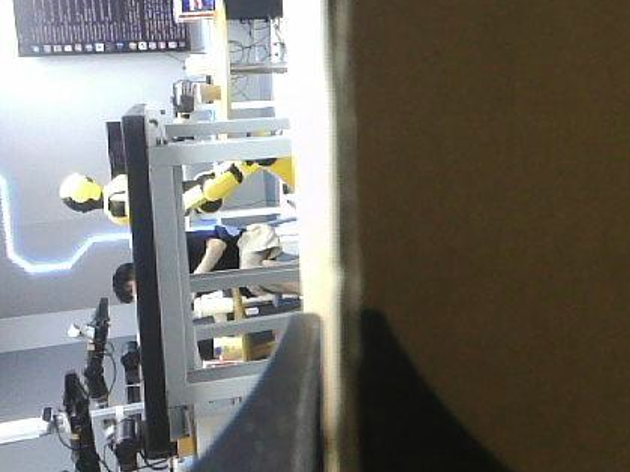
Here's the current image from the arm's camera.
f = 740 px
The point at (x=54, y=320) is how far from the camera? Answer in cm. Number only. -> 528
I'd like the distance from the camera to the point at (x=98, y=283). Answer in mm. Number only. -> 5328
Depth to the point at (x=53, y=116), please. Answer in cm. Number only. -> 497
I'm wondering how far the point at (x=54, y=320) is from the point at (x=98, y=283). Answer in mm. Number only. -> 377
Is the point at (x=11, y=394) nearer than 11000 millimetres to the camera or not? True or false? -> True
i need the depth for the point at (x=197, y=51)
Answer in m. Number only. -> 4.96
